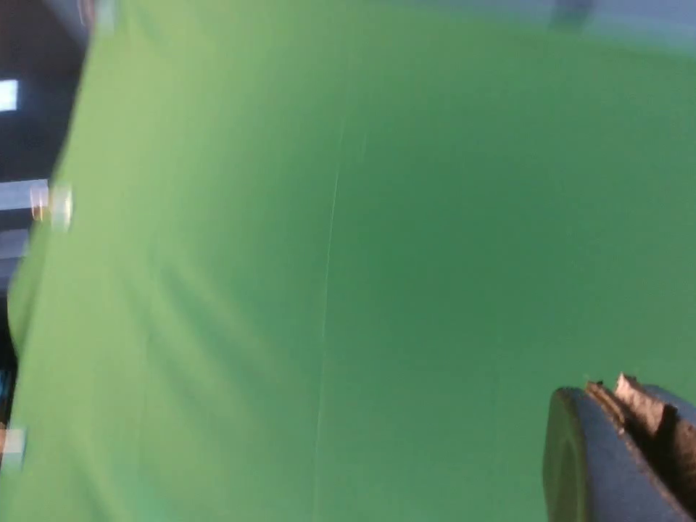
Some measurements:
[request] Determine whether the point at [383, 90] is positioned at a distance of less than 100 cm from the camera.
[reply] yes
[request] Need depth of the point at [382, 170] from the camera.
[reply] That's 54.2 cm.
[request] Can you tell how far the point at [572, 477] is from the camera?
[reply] That's 10.2 cm.
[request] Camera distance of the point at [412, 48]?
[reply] It's 55.5 cm away.
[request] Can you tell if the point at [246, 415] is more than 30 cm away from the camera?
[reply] yes
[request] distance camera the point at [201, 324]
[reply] Around 54.9 cm.
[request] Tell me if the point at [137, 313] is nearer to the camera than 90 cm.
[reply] yes
